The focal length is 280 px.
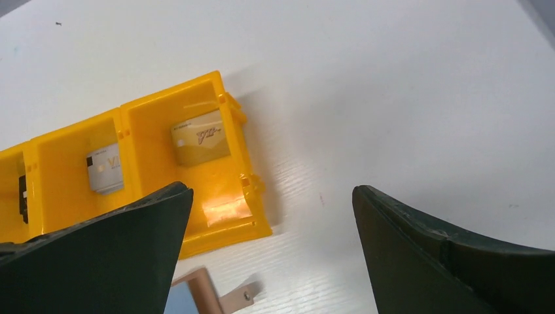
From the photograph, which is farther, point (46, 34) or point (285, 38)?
point (46, 34)

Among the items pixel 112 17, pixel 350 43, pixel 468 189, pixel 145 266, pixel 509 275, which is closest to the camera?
pixel 509 275

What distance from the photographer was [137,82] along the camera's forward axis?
0.40 meters

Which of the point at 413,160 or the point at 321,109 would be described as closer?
the point at 413,160

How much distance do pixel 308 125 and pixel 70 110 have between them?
0.36 metres

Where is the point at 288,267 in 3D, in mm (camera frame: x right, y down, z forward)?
(16, 128, 324)

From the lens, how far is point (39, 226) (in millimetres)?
300

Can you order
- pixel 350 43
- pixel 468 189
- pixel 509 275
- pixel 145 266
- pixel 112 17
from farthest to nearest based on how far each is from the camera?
pixel 112 17
pixel 350 43
pixel 468 189
pixel 145 266
pixel 509 275

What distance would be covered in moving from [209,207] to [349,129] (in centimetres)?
19.6

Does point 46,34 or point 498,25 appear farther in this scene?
point 46,34

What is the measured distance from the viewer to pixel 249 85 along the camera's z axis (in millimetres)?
371

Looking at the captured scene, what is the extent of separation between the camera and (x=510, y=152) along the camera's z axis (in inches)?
11.84

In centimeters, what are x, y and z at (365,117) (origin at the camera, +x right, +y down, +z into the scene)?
(10.8, -4.6, 33.6)

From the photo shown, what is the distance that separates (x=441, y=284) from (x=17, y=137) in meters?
0.57

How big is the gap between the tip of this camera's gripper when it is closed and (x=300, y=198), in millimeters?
191

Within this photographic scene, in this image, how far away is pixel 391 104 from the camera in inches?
13.11

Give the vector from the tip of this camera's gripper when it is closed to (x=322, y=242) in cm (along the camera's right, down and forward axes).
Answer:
(5.6, 8.1, 17.3)

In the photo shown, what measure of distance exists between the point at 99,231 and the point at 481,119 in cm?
36.9

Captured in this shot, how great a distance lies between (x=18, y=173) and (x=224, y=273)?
0.31 m

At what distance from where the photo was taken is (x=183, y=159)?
36.2 centimetres

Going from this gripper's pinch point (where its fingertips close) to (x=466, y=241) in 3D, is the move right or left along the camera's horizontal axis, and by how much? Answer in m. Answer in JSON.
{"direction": "right", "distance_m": 0.053}

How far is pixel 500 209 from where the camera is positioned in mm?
293

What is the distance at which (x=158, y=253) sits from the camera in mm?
109

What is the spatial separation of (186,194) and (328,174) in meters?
0.22

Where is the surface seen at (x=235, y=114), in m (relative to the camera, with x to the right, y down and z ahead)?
(-0.041, -0.043, 0.298)

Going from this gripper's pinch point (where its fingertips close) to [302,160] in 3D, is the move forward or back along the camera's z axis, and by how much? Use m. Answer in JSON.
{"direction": "forward", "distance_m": 0.192}

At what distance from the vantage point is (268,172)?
1.138 ft
